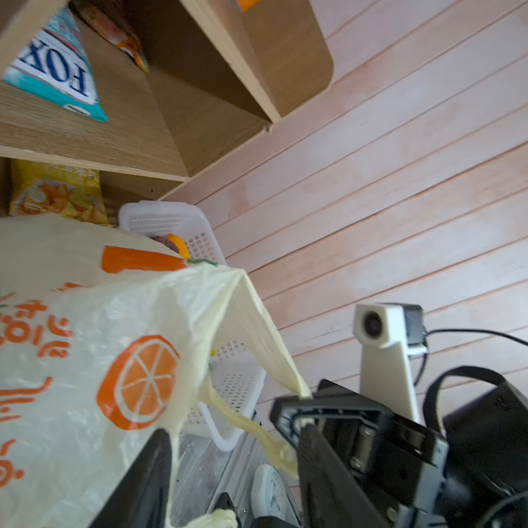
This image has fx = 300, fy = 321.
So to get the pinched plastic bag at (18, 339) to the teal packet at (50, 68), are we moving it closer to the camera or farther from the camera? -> farther
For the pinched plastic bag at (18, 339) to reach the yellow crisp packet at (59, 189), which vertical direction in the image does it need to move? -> up
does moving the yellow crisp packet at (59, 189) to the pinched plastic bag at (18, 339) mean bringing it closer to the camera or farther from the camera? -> closer
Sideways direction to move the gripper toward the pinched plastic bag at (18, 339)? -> left
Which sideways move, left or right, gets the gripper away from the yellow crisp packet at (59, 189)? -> right
